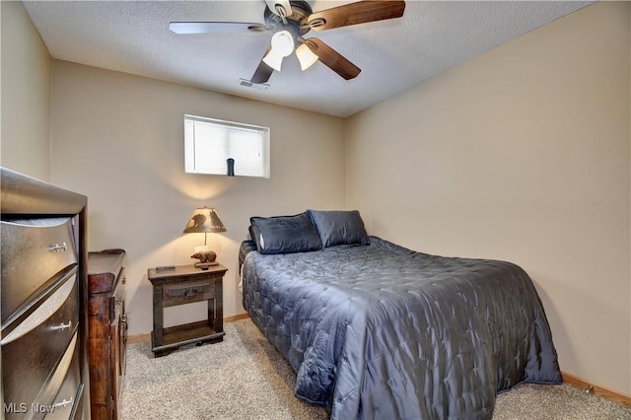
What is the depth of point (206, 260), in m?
2.683
